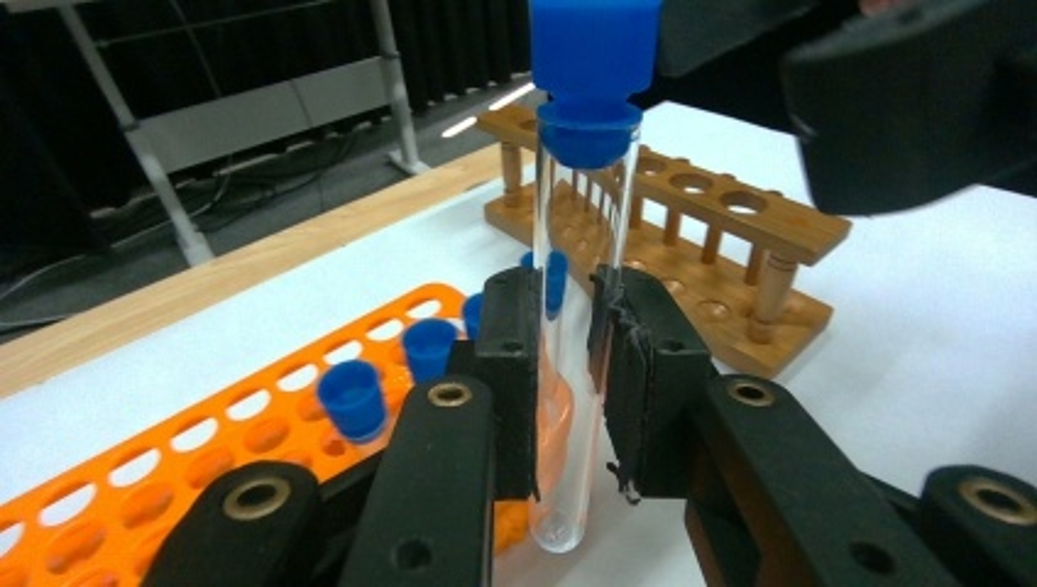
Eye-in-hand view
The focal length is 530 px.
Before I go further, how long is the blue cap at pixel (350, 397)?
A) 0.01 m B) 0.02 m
B) 0.02 m
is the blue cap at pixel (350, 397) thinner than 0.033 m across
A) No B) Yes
B) Yes
